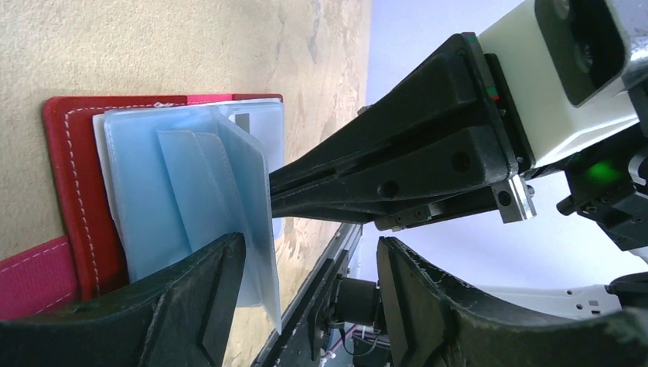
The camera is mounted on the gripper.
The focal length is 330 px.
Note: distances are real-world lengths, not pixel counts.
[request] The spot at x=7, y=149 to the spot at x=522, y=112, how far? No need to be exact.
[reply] Approximately 16 centimetres
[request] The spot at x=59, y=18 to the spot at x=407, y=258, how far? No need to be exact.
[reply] Approximately 13 centimetres
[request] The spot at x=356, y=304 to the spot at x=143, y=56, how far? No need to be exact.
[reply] Approximately 41 centimetres
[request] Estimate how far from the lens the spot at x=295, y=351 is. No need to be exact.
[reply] Approximately 35 centimetres
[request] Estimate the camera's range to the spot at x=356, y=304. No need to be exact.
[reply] Approximately 45 centimetres
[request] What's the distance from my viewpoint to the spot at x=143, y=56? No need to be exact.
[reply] Approximately 12 centimetres
